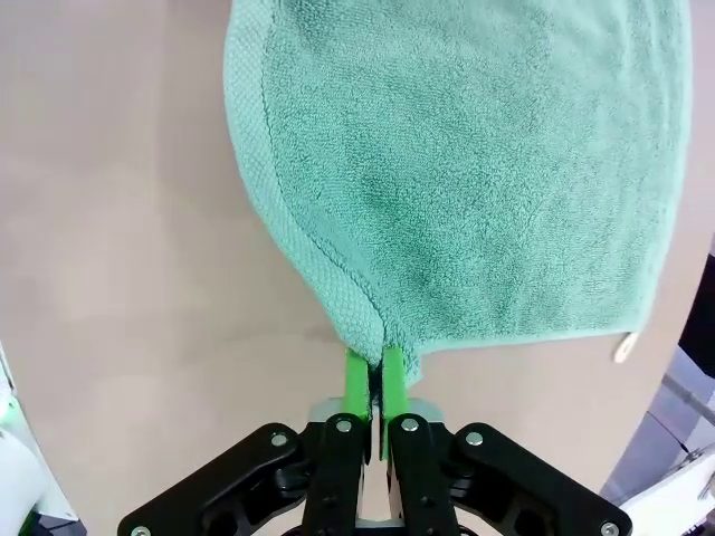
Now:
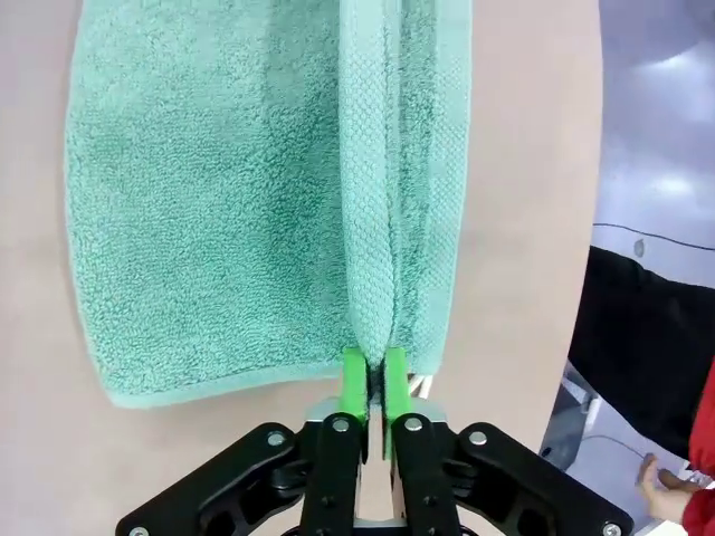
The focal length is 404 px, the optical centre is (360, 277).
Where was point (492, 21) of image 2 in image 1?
[696, 132]
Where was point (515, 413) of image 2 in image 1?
[658, 358]
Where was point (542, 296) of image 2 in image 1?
[685, 289]
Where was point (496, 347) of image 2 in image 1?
[662, 318]
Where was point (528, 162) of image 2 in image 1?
[695, 215]
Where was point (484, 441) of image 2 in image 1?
on the gripper
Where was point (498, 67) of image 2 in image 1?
[694, 161]
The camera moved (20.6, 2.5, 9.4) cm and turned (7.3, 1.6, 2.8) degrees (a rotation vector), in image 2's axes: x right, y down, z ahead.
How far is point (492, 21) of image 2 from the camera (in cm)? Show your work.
Same point in image 1: (696, 132)
Lens distortion: too large to triangulate
Depth ≈ 16.8 cm
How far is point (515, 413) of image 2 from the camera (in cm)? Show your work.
Same point in image 1: (658, 358)
Lens distortion: too large to triangulate
Depth ≈ 23.4 cm
